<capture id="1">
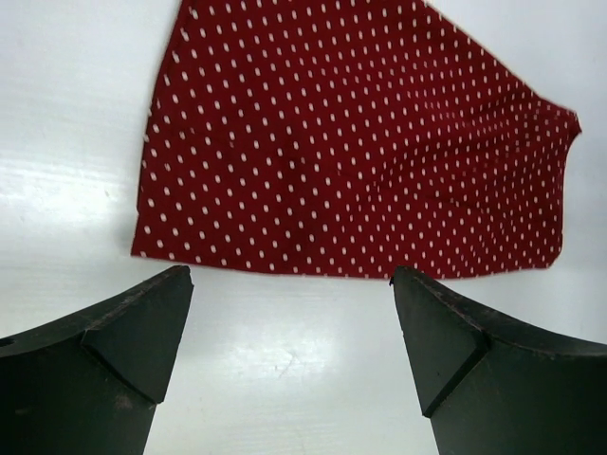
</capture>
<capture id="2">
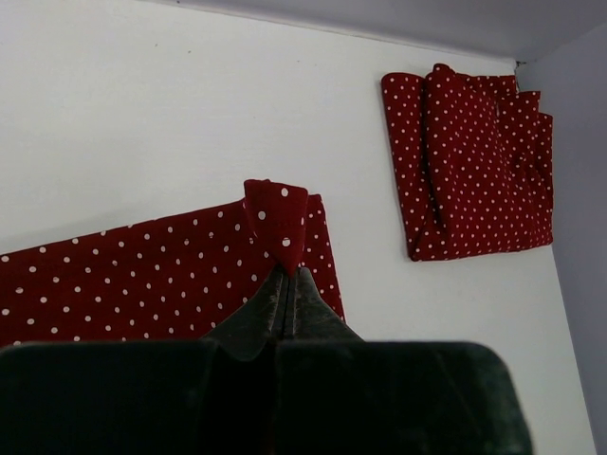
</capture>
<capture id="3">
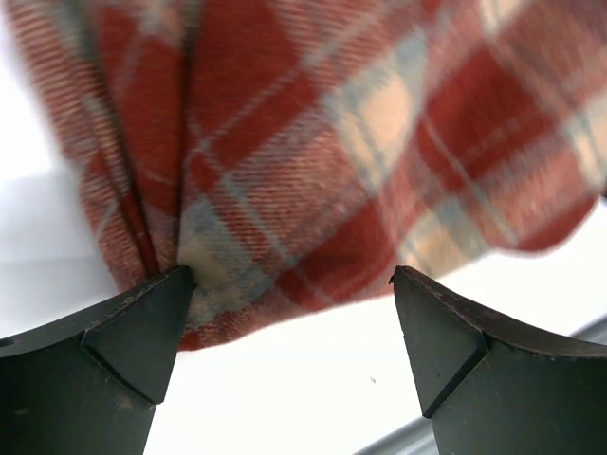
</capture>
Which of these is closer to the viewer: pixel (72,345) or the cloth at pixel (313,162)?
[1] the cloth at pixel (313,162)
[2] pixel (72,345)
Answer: [2]
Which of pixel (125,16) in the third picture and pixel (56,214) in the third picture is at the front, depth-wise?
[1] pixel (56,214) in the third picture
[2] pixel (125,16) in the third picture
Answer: [2]
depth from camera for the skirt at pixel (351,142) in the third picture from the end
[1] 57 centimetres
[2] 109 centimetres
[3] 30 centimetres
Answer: [3]
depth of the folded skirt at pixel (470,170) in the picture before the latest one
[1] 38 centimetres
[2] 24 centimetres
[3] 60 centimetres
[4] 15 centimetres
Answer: [1]
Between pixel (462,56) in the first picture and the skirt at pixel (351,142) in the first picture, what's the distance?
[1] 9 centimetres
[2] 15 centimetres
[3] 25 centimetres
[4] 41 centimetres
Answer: [2]
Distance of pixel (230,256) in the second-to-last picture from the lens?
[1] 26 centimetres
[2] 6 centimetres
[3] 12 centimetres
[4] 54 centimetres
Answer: [1]
